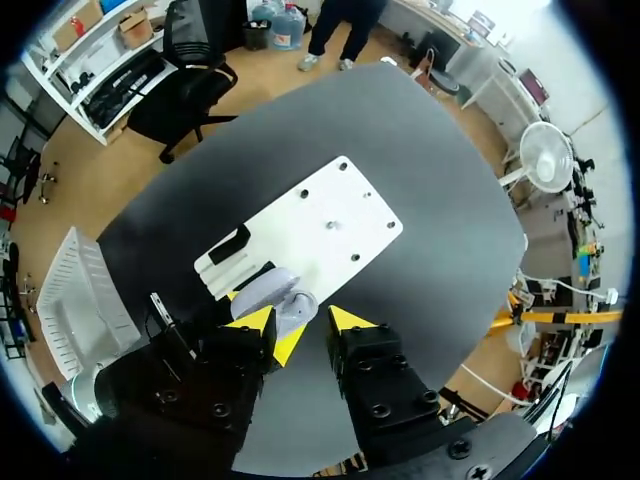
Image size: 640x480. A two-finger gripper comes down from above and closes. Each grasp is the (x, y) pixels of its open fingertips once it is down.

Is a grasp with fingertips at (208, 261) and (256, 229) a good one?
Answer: Yes

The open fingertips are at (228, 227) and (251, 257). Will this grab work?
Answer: Yes

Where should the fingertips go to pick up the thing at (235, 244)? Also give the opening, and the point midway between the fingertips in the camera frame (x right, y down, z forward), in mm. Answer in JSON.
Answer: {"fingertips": [[224, 235], [242, 259]], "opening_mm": 43, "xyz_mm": [-106, 20, 285]}

